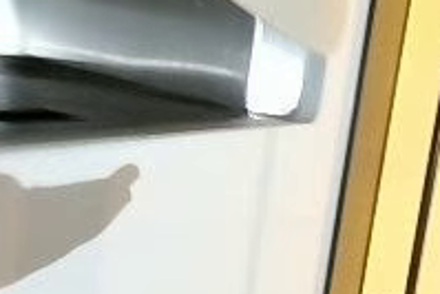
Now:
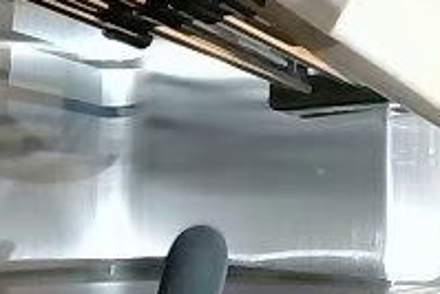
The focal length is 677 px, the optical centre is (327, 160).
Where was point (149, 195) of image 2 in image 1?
out of view
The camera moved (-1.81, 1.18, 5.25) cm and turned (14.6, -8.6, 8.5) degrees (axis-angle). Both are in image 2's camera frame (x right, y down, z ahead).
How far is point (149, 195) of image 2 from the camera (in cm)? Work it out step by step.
Match in image 1: out of view, so can't triangulate
Depth by eye ≈ 38.8 cm
